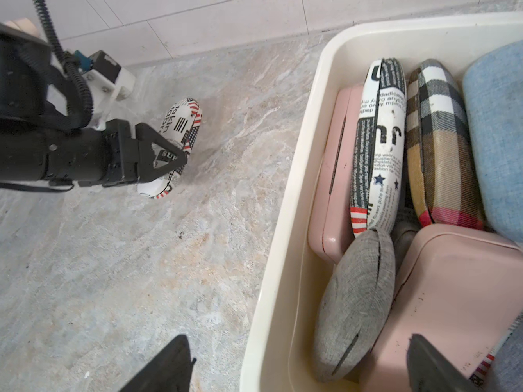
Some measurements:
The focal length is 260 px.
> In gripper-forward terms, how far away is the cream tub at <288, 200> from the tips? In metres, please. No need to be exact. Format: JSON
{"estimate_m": 0.12}
